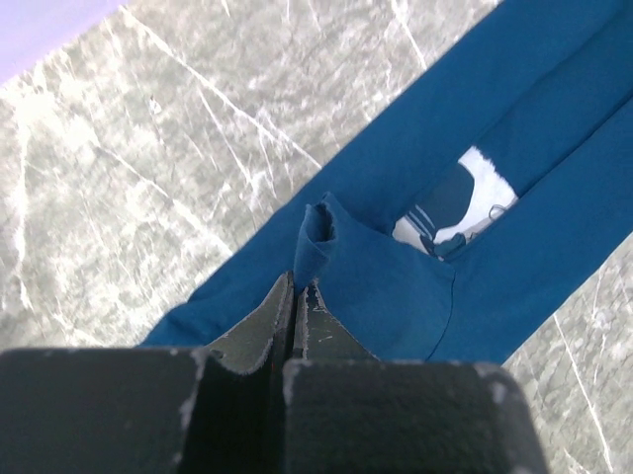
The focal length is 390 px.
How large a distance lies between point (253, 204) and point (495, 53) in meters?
0.27

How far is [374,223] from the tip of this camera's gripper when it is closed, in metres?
0.19

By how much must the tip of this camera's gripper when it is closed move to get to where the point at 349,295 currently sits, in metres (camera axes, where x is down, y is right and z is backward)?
(0.021, 0.030, -0.118)

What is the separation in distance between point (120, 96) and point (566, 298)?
1.426 feet

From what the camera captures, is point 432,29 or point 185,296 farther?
point 432,29

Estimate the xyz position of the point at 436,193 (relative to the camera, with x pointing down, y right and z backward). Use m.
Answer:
(-0.042, 0.109, -0.347)

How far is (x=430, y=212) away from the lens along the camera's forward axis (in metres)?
0.34

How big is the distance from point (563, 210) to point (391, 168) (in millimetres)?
168

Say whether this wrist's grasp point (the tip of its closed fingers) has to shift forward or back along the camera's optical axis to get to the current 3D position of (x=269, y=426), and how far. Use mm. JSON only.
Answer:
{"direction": "back", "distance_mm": 88}

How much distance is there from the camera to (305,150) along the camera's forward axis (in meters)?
0.34

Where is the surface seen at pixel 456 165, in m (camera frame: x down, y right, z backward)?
(-0.068, 0.129, -0.351)

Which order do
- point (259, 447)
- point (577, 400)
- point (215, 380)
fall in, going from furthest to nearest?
point (577, 400) > point (259, 447) > point (215, 380)

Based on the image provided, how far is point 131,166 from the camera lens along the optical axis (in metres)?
0.33

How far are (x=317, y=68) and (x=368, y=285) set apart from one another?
0.20 meters

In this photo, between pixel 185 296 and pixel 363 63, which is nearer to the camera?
pixel 185 296

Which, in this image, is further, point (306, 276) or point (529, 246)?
point (529, 246)

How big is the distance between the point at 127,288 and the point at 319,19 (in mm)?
294

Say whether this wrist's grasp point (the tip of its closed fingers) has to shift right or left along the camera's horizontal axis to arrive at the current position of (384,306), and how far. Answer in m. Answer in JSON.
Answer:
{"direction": "right", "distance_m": 0.056}

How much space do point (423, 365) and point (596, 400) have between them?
42.1 centimetres

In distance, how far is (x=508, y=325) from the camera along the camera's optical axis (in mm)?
338

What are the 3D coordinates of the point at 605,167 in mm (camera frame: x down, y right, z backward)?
(-69, 277, -365)

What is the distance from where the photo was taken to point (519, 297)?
34.1 centimetres

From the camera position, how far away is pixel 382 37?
1.179 feet

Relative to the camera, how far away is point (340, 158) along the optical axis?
1.109 feet

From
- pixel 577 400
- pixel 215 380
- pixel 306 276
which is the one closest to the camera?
pixel 215 380

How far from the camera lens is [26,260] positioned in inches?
12.20

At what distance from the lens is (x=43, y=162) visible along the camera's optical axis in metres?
0.32
